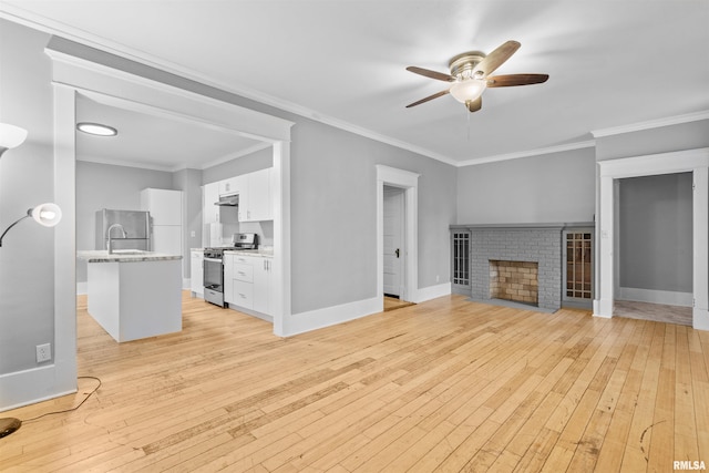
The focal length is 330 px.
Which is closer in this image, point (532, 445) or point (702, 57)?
point (532, 445)

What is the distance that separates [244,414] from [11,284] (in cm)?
181

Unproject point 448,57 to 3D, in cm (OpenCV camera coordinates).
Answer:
(79, -151, 277)

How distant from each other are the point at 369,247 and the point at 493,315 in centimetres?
206

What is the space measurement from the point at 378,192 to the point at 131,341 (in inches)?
141

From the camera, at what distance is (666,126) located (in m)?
4.29

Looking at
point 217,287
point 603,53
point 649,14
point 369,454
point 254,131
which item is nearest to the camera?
point 369,454

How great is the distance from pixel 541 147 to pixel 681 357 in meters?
3.69

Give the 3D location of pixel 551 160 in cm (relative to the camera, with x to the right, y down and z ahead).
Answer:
(340, -132, 570)

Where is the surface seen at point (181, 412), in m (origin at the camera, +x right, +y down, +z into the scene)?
(-1.15, 1.17, 2.18)

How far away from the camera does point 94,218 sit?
21.3ft

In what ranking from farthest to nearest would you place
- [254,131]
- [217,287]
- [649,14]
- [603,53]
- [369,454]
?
1. [217,287]
2. [254,131]
3. [603,53]
4. [649,14]
5. [369,454]

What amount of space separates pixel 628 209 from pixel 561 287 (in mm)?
2064

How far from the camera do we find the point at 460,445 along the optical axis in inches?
72.6

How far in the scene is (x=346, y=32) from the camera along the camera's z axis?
97.2 inches

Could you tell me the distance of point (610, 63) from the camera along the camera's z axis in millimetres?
2908

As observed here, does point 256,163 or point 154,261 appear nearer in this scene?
point 154,261

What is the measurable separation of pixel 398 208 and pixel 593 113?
2951 millimetres

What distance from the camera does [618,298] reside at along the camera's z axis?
595 cm

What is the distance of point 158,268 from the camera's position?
3762 mm

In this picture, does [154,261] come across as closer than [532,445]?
No

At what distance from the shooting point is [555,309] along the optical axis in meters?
5.14

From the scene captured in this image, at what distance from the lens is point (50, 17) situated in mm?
2270
